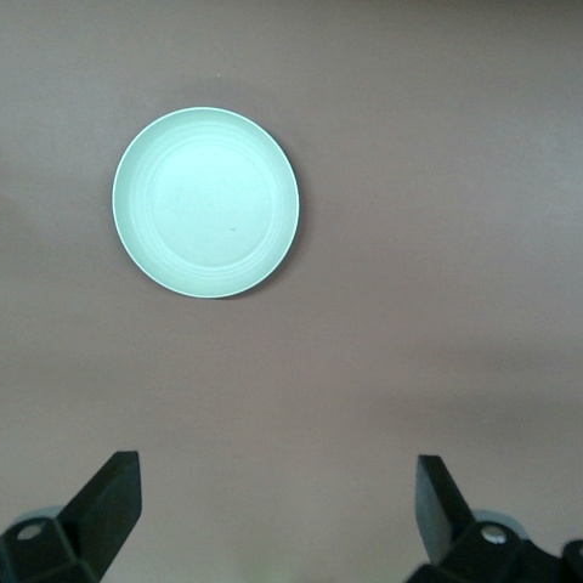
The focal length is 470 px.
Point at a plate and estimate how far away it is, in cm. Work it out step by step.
Position in the image: (207, 199)
Edge pixels: (206, 107), (206, 296)
Size in pixels = 296 - 107 = 189 px
Actual size: about 22.8 cm
Depth = focal length * actual size / size in pixels = 470 * 22.8 / 189 = 56.7 cm
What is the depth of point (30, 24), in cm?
56.5
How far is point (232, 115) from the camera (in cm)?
55.0
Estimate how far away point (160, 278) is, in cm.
58.8
